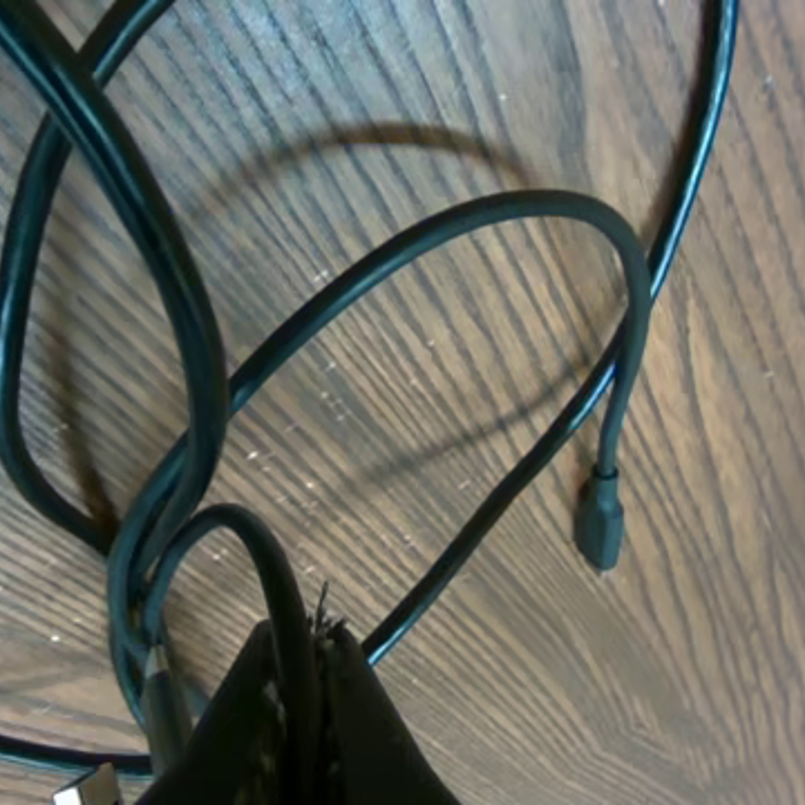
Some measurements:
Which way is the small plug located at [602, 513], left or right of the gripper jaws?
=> Right.
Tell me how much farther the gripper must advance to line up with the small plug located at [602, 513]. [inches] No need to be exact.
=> 4 inches.
